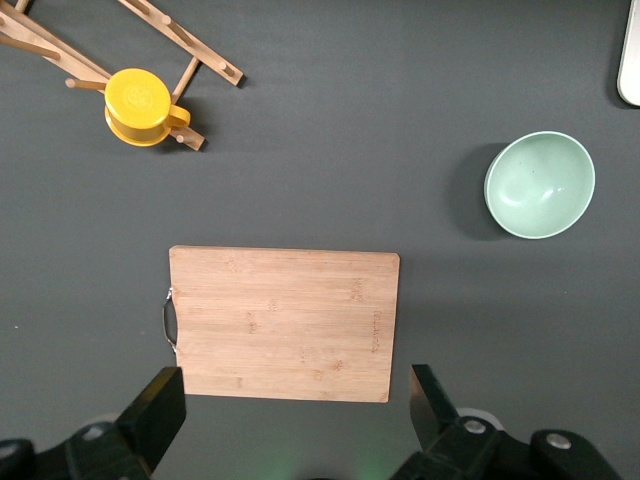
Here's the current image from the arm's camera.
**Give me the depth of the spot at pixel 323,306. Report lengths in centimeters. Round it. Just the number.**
57

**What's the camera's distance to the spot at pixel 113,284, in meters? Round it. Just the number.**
0.58

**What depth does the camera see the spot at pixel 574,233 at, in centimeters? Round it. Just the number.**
55

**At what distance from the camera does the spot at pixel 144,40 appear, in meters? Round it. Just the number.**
0.50

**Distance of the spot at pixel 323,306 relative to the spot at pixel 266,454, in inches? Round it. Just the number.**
11

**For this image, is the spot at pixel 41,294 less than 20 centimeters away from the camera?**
no

